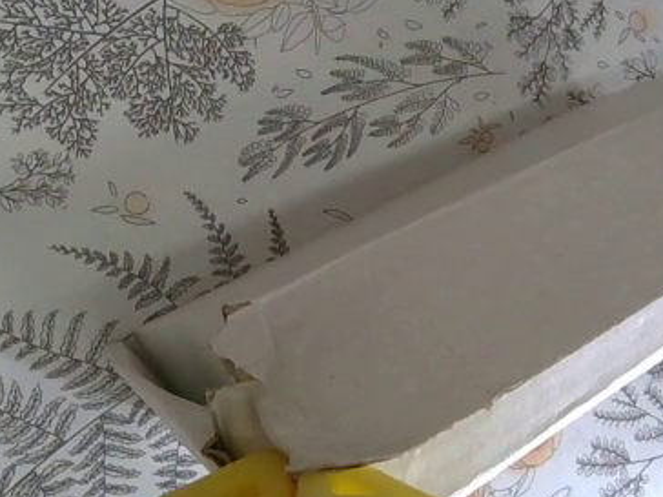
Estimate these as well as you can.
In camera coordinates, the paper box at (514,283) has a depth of 11.1 cm.
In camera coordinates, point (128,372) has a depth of 19.5 cm.
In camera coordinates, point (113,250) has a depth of 21.2 cm.
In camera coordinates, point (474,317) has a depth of 10.6 cm.
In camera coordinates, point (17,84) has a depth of 20.3 cm.
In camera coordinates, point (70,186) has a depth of 20.8 cm.
